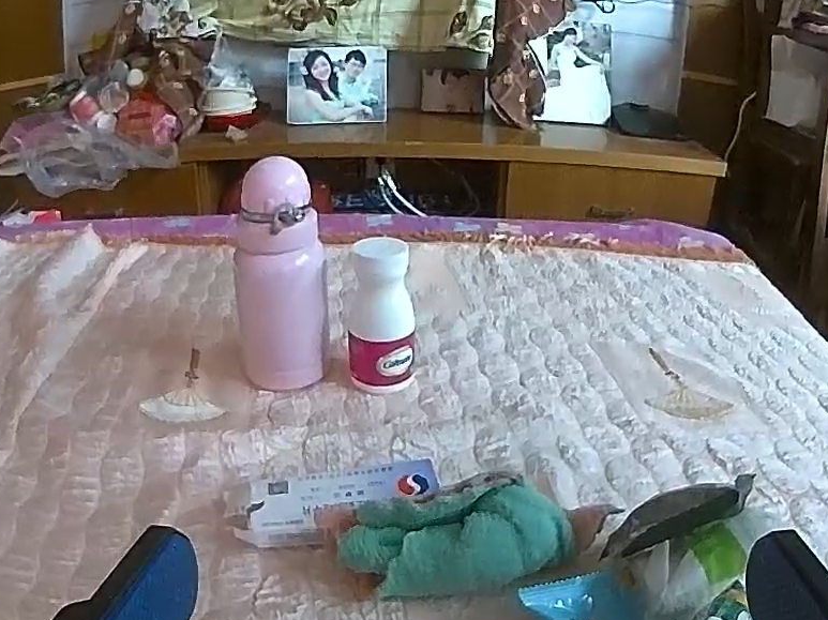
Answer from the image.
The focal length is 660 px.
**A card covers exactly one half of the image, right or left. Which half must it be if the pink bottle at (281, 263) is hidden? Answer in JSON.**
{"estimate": "left"}

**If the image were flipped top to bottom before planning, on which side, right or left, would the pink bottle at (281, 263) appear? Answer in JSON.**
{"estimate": "left"}

